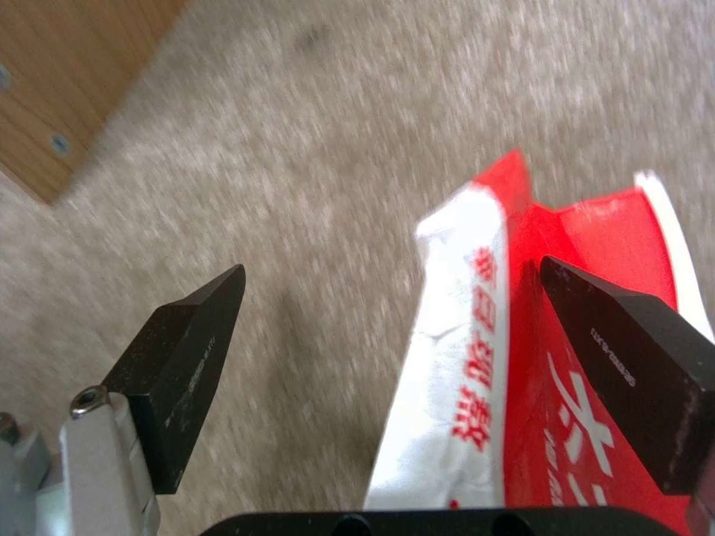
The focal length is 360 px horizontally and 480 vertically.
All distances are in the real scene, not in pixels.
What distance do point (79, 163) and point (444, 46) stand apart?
0.188 m

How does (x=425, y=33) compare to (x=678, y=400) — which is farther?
(x=425, y=33)

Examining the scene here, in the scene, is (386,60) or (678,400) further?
(386,60)

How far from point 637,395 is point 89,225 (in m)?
0.206

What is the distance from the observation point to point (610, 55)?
0.175 m

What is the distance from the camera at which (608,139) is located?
0.521 feet

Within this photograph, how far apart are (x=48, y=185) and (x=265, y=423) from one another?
0.138m

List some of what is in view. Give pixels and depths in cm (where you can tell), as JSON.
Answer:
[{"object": "floor", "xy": [313, 150], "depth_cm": 16.5}, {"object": "red-and-white packet", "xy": [477, 357]}]

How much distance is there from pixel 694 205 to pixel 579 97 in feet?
0.187

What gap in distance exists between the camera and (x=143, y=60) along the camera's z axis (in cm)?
20.1

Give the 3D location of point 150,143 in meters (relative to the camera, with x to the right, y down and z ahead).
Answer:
(-0.102, -0.046, 0.176)

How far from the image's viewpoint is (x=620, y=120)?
0.162 metres

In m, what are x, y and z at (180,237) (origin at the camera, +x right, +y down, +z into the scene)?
(-0.076, -0.010, 0.154)

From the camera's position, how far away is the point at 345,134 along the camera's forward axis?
0.548 feet

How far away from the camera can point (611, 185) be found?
0.495 feet

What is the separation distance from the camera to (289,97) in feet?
0.586

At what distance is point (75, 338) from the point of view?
0.143 meters
